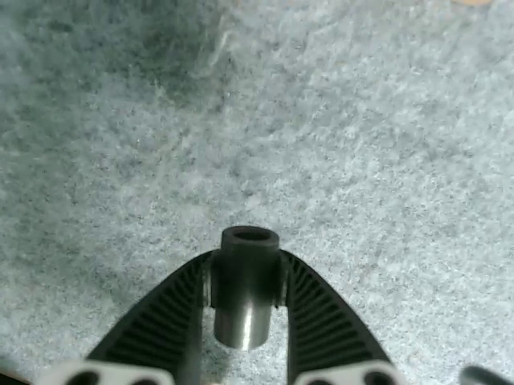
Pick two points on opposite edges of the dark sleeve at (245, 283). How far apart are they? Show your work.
True size ≈ 4.1 cm
Edges: (245, 226), (245, 350)
Apparent size = 350 - 226 = 124 px
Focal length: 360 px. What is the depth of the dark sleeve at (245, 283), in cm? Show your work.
Distance from the camera = focal length × true size / apparent size = 360 × 4.1 / 124 = 11.9 cm
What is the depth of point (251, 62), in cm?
20.5
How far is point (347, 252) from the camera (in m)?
0.23
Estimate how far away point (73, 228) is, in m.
0.22
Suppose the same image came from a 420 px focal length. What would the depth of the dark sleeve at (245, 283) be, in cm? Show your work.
Distance from the camera = focal length × true size / apparent size = 420 × 4.1 / 124 = 13.9 cm
